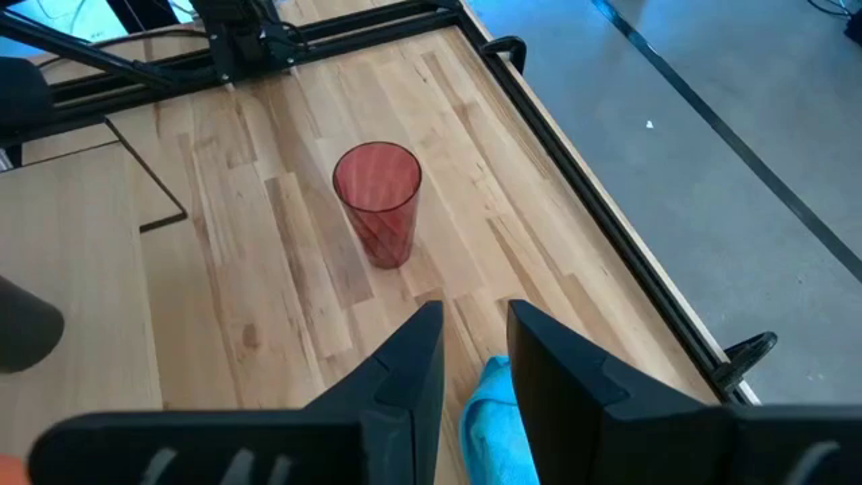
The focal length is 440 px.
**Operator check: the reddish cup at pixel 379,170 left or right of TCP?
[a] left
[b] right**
[a] left

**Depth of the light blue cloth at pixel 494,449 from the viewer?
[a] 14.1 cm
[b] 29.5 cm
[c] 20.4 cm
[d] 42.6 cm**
[d] 42.6 cm

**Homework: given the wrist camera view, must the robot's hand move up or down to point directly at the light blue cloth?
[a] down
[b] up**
[a] down

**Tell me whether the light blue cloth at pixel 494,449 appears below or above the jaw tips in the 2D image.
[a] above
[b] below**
[b] below

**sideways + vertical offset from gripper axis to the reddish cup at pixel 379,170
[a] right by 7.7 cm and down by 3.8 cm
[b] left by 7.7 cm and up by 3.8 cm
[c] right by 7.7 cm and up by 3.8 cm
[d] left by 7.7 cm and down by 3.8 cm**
[d] left by 7.7 cm and down by 3.8 cm

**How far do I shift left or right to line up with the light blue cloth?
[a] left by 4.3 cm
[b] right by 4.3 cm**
[b] right by 4.3 cm

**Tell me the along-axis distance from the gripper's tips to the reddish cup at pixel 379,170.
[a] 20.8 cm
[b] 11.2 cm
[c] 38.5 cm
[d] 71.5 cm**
[c] 38.5 cm

